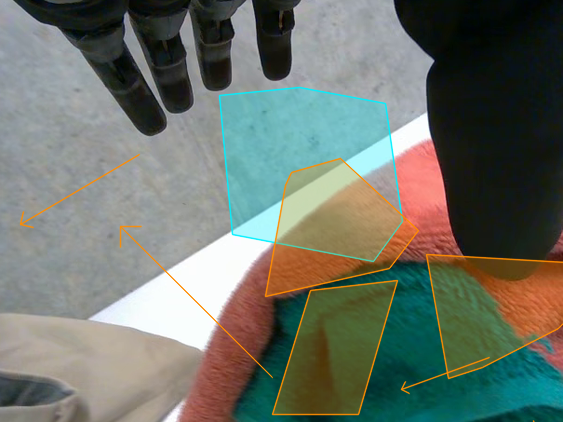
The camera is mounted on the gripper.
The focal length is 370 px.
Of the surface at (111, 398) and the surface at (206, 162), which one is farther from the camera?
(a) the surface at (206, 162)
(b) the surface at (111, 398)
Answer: (a) the surface at (206, 162)
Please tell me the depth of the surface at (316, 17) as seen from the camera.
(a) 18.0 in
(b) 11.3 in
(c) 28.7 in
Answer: (c) 28.7 in
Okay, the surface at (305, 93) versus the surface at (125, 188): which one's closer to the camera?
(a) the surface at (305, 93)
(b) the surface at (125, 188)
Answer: (b) the surface at (125, 188)
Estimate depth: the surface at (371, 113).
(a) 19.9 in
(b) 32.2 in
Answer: (b) 32.2 in
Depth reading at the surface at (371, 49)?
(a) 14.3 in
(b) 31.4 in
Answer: (b) 31.4 in
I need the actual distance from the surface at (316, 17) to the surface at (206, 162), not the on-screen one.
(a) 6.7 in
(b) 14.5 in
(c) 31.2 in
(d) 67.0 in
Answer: (b) 14.5 in
